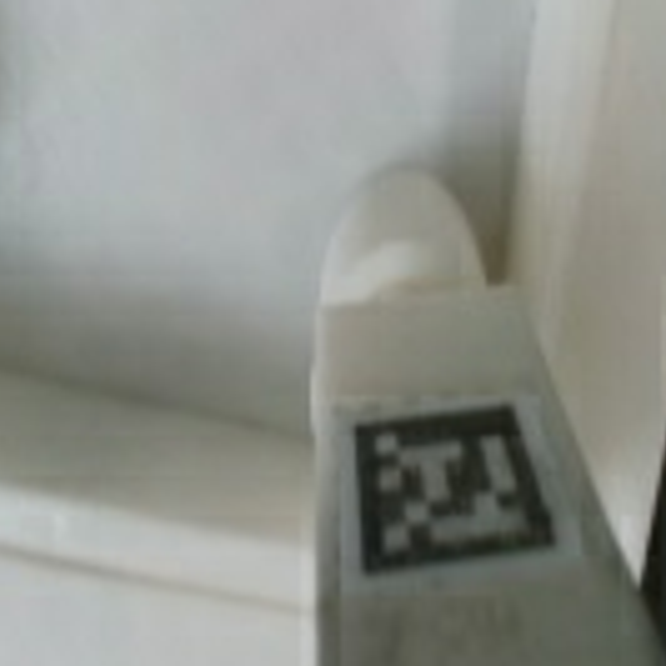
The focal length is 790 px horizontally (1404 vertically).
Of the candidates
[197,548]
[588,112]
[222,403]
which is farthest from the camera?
[222,403]

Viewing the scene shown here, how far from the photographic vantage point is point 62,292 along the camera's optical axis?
0.16 metres

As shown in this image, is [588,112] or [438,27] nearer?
[588,112]

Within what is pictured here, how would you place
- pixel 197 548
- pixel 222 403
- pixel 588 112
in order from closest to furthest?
pixel 588 112 < pixel 197 548 < pixel 222 403

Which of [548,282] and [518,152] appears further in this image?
[518,152]

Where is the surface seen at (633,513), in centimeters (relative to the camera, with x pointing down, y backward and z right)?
(1.8, -13.6, 5.4)

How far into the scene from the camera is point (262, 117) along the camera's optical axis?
151 mm

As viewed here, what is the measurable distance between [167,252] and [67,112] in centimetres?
2.2

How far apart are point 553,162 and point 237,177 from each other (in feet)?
0.20

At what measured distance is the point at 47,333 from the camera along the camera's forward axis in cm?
16.2

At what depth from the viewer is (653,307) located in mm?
128

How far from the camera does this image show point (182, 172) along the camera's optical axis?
6.06 inches

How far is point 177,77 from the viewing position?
150mm

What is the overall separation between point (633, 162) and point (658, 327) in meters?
0.02

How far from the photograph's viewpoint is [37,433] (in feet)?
0.50

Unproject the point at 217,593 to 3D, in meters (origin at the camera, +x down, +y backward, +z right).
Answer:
(0.026, -0.144, -0.020)

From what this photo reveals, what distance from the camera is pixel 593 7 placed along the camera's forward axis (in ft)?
0.39

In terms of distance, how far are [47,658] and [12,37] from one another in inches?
2.46

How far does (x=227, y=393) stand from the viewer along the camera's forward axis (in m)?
0.16

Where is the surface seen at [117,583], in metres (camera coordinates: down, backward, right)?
(0.025, -0.144, -0.037)

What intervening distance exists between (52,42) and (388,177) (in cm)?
6.2
